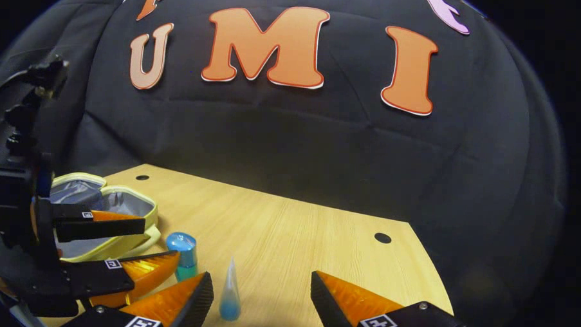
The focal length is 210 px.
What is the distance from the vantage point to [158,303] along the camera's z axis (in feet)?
0.24

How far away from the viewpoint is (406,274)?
1.133 ft

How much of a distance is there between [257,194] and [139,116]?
583mm

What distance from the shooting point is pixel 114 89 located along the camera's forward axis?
605mm

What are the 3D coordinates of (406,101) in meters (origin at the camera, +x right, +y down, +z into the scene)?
(0.310, -0.192, 0.464)

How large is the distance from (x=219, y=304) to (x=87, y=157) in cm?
100.9

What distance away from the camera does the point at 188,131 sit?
625mm

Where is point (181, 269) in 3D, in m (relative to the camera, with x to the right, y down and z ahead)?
(-0.134, 0.150, 0.203)

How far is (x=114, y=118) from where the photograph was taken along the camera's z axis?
2.151 feet

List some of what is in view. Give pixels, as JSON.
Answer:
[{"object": "bottle", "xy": [183, 254]}, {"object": "tube", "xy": [230, 295]}]

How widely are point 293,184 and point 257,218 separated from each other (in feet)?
0.56

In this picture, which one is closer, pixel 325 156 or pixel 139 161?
pixel 325 156

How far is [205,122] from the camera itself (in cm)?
60.0

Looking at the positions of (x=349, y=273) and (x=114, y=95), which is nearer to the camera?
(x=349, y=273)

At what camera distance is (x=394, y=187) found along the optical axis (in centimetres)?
55.2

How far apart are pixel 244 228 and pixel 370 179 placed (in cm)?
37.3

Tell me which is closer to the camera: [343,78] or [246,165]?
[343,78]

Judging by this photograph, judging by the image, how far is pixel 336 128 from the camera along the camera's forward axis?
52.9 centimetres
